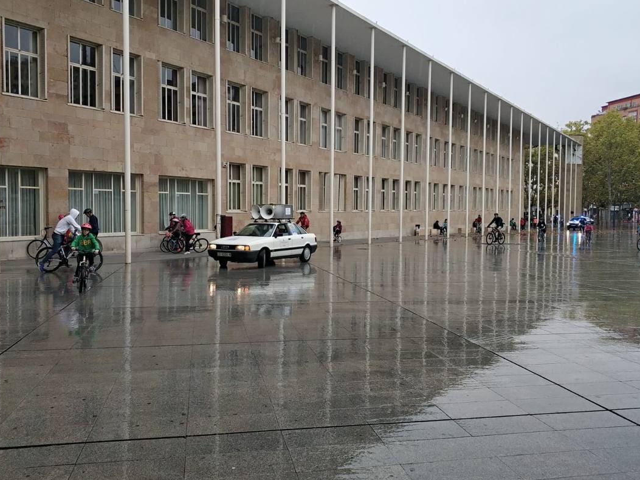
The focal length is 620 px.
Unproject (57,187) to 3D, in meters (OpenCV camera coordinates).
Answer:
(-9.67, -1.94, 22.89)

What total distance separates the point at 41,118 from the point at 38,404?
1917cm

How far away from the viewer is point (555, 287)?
1548cm

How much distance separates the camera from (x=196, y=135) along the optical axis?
29.0 metres

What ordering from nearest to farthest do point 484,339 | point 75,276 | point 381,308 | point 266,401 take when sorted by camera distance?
point 266,401
point 484,339
point 381,308
point 75,276

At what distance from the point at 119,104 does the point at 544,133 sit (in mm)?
64055

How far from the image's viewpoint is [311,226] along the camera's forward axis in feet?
125

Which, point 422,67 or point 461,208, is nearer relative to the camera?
point 422,67

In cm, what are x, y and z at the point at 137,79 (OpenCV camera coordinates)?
(-774, -682, 2637)

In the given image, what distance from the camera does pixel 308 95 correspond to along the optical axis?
37380 millimetres

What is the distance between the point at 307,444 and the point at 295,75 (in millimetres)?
33174

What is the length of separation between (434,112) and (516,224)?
956 inches

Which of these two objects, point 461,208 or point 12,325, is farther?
point 461,208

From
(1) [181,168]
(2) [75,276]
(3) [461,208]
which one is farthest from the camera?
(3) [461,208]

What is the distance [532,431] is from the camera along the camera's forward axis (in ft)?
16.5

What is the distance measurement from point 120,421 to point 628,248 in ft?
119

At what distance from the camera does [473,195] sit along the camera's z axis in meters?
64.6

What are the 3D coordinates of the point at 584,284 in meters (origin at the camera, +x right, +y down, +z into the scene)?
(6.78, 1.14, 16.10)

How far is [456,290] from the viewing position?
14635 mm

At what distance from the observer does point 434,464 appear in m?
4.36

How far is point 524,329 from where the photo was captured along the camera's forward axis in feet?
31.6

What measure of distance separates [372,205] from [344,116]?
6991 mm
